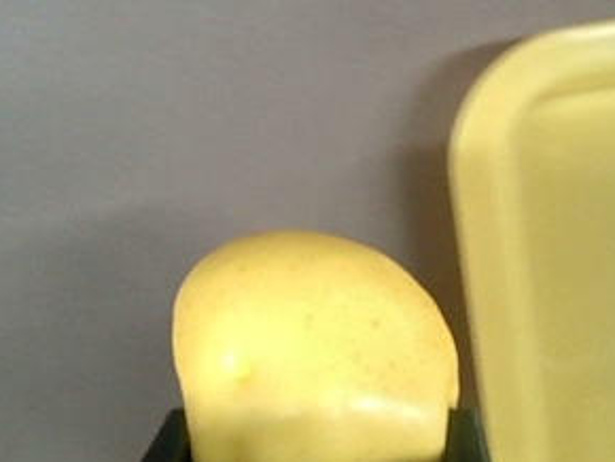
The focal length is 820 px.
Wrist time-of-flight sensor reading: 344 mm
Tell me which of the point at (164, 234) and the yellow-orange potato seen at (314, 393) is more distant from the lens. Answer in JSON.
Answer:
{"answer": "point at (164, 234)"}
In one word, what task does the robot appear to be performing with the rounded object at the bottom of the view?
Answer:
Grasping
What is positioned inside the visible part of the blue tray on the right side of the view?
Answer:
The tray is yellow, and its visible part is empty.
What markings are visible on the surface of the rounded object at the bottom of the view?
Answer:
Small, faint darker specks
What's the spatial distance between the yellow-orange potato seen at (314, 393) and the point at (446, 249) (centimetres)? No need to be exact. Answer in JSON.
Answer:
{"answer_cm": 12}
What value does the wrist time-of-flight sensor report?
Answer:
344 mm
